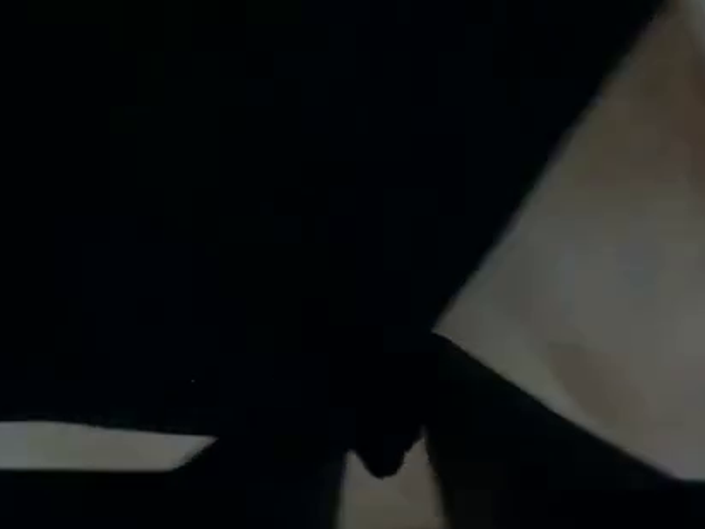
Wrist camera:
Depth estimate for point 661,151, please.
It's about 8.3 centimeters away.
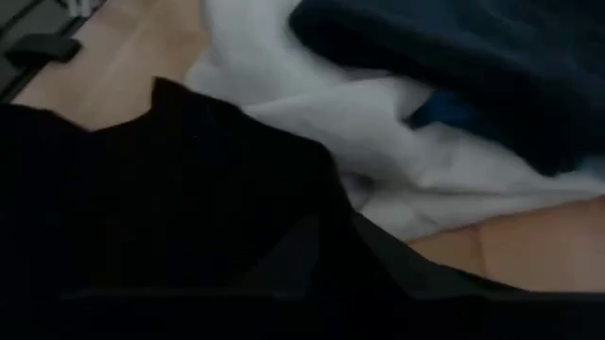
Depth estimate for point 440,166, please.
It's about 14.0 centimeters away.
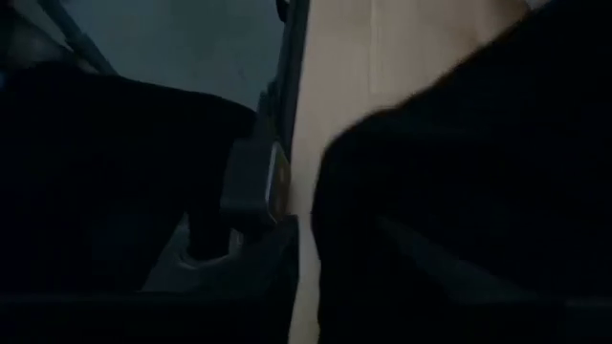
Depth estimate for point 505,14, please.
It's about 27.1 centimeters away.
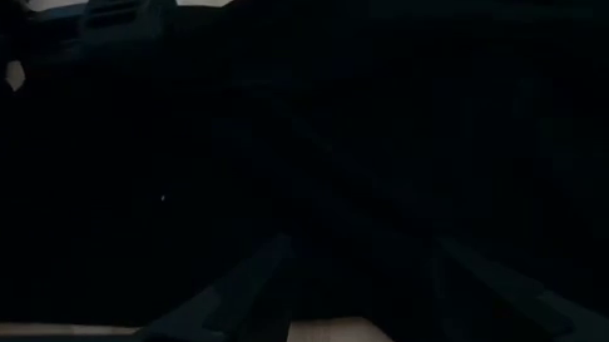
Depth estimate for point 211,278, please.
It's about 21.1 centimeters away.
